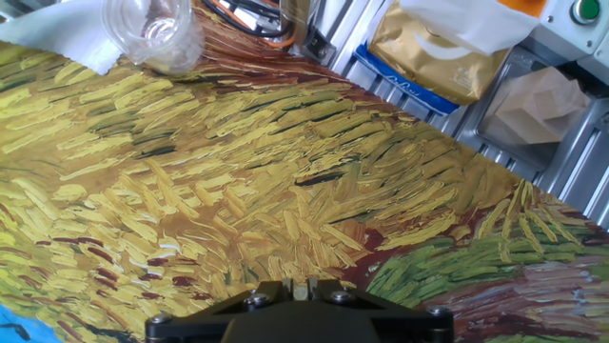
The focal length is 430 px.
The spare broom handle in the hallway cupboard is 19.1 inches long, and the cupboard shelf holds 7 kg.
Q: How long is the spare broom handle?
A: The spare broom handle is 19.1 inches long.
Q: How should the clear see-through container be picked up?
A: Gently, without squeezing its sides.
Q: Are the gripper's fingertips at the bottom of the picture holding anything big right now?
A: No, there is no large object held between the fingertips.
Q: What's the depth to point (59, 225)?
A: Approximately 20 inches.
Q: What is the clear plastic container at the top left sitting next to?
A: It is next to a white sheet that looks like paper or a napkin.
